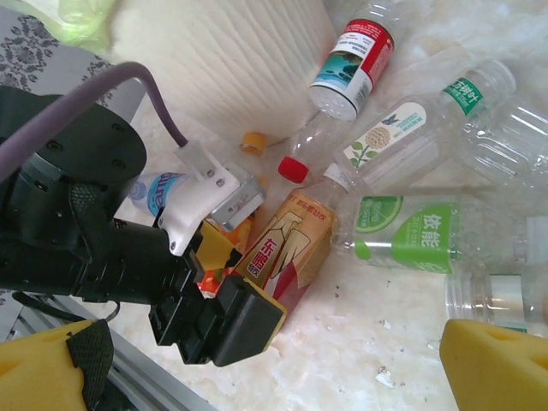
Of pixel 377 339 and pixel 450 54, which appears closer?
pixel 377 339

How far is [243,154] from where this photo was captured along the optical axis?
43.3 cm

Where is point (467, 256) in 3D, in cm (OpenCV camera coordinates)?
(13.7, 3.4, 23.8)

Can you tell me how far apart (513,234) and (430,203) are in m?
0.058

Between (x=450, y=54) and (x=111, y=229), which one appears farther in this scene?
(x=450, y=54)

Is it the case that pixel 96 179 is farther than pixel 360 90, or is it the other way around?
pixel 360 90

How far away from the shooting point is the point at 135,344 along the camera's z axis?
46.1cm

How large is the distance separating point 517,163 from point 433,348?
15.5cm

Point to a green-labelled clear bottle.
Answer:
[402, 232]

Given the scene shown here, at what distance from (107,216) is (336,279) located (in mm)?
233

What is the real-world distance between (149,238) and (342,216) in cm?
16.3

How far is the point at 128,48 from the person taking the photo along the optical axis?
305mm

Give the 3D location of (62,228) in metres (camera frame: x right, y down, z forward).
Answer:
(-0.104, 0.009, 0.163)

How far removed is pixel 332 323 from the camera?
32.3 cm

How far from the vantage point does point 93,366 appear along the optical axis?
8.6 centimetres

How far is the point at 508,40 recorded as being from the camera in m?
0.334

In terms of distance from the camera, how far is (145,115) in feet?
2.323

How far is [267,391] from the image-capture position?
1.092 feet
